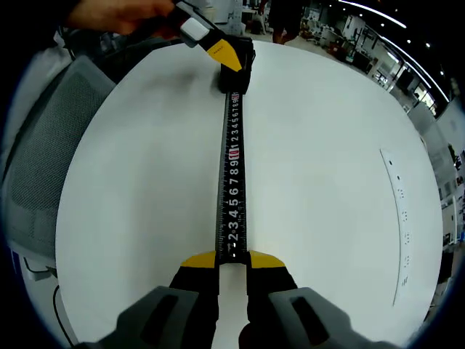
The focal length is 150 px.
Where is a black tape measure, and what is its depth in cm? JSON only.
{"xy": [231, 227], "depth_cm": 11.8}
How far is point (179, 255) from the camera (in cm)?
12.3
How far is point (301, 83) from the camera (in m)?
0.24
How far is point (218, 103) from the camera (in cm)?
19.9
